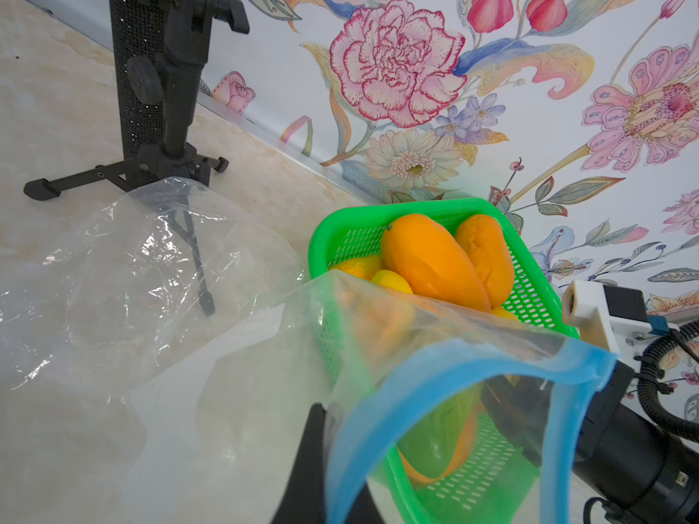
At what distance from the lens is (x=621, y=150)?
0.404 m

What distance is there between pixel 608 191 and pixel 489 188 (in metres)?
0.163

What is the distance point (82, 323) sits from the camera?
0.690 ft

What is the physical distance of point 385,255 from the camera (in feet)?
1.000

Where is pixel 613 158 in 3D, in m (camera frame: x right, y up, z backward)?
(0.346, 0.128, -0.414)

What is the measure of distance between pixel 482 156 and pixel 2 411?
20.89 inches

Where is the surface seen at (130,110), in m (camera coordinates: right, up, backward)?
(-0.168, 0.109, -0.210)

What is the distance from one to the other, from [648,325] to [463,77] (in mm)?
284

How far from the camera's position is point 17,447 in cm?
17.0

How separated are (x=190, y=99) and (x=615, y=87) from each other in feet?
1.441

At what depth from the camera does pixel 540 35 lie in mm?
314

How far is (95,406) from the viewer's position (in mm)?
197

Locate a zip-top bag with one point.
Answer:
[434, 377]

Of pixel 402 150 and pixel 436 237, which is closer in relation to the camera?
pixel 436 237

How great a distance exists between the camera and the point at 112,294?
228mm

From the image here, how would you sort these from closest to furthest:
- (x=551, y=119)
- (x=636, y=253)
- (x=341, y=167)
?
(x=551, y=119) < (x=341, y=167) < (x=636, y=253)

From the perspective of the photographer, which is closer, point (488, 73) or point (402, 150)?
point (488, 73)

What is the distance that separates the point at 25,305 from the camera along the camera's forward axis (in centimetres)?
19.6
